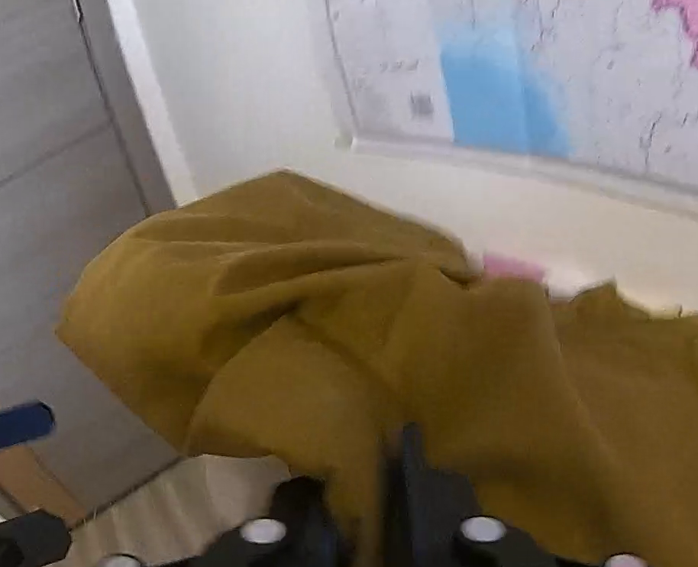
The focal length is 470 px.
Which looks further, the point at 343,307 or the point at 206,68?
the point at 206,68

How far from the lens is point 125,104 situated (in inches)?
38.96

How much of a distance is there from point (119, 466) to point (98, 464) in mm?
77

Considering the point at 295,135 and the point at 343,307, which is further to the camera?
the point at 295,135

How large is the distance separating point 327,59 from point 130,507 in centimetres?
156.5

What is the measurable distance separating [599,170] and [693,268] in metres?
0.07

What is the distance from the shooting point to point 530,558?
0.06 meters

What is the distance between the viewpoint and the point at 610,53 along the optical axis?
176mm

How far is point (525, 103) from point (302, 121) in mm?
250

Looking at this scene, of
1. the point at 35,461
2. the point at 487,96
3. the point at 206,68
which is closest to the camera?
the point at 487,96

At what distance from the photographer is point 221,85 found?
55.1cm

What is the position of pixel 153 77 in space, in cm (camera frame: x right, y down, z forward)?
(-37.8, -40.2, 79.8)

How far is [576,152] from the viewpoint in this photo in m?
0.22

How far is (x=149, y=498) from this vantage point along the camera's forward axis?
138.8 cm

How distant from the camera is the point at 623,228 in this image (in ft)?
0.70

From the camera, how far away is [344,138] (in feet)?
1.27

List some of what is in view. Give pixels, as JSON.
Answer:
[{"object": "mustard garment", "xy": [632, 409]}]

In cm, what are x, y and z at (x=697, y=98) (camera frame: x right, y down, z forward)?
(14.7, -8.3, 15.1)
